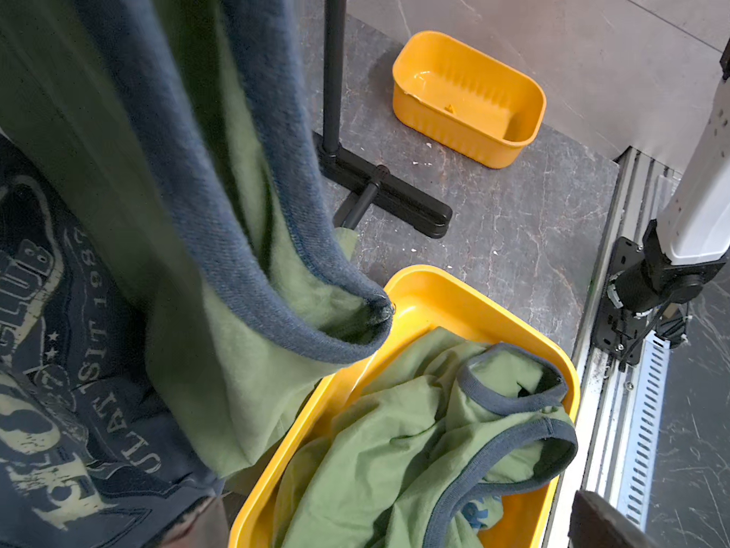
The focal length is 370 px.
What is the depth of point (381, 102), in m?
0.624
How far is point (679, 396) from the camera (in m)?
0.514
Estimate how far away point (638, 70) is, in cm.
61.0
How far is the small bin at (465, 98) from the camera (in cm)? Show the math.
Physical size ≈ 17.5 cm
Opposite edges: (442, 144), (487, 55)
Apparent size = sqrt((487 - 442)^2 + (144 - 55)^2) = 100 px
Distance from the camera = focal length * physical size / apparent size = 370 * 17.5 / 100 = 64.8 cm
